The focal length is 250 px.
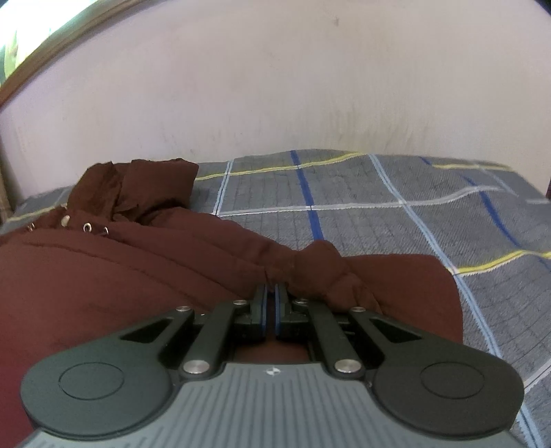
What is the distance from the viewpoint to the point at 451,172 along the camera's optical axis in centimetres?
30.8

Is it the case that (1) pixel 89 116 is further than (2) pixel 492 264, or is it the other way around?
(1) pixel 89 116

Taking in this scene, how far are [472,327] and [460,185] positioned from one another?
22.4cm

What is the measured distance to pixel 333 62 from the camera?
0.364 meters

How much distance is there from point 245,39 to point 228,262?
15.49 inches

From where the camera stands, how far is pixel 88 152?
0.466 m

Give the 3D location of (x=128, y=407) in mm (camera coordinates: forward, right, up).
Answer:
(37, -30, -36)

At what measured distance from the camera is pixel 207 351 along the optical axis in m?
0.062

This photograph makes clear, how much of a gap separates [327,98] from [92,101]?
47.8cm

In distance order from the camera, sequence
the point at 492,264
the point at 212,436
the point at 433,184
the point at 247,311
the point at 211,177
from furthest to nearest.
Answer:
the point at 211,177 → the point at 433,184 → the point at 492,264 → the point at 247,311 → the point at 212,436

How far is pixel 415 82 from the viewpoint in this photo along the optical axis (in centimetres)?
36.7

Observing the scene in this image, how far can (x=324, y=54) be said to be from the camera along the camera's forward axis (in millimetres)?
357

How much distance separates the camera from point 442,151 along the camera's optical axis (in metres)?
0.431

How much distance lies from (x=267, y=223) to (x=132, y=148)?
38.8cm

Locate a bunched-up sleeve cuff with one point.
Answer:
(320, 265)

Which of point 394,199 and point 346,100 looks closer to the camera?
point 394,199

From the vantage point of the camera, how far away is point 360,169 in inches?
13.33

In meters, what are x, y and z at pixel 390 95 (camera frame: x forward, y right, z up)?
(0.387, 0.208, 0.242)
